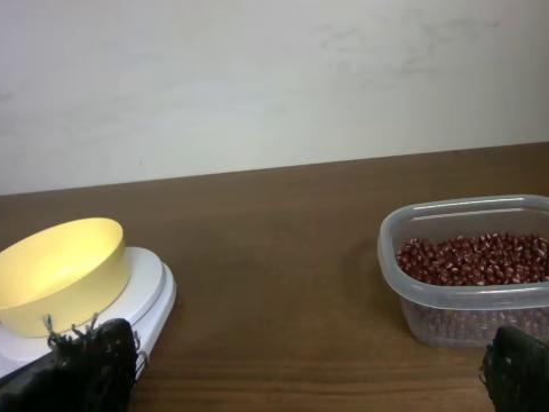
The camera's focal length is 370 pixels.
Q1. Robot, is the scale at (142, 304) under 100 mm from your finger tips?
1: No 2: Yes
A1. 1: No

Q2. Quick check: fingertips to the bowl at (56, 275), along the approach axis, how far?
1: 219 mm 2: 102 mm
A2. 1: 219 mm

Q3. With respect to the gripper, is the bowl at (56, 275) located on the left or on the right?
1: right 2: left
A3. 2: left

